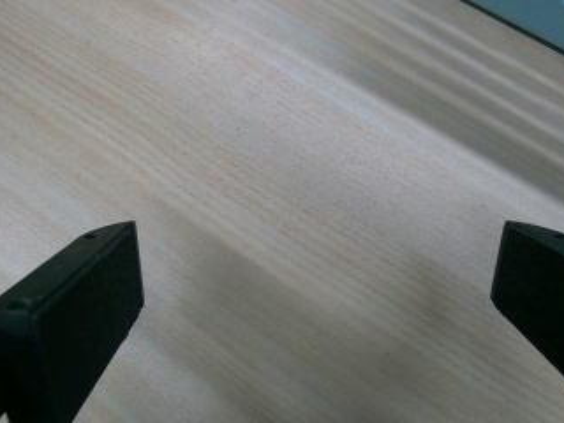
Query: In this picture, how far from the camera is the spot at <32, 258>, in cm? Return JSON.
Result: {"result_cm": 11.9}
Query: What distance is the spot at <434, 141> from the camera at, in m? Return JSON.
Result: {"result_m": 0.122}
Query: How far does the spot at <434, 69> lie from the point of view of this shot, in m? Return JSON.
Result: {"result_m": 0.127}
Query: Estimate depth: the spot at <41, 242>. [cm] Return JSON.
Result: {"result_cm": 12.0}
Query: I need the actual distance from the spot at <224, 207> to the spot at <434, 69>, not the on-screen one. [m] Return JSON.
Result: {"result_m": 0.083}
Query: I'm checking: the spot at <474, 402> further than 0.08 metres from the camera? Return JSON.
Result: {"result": true}
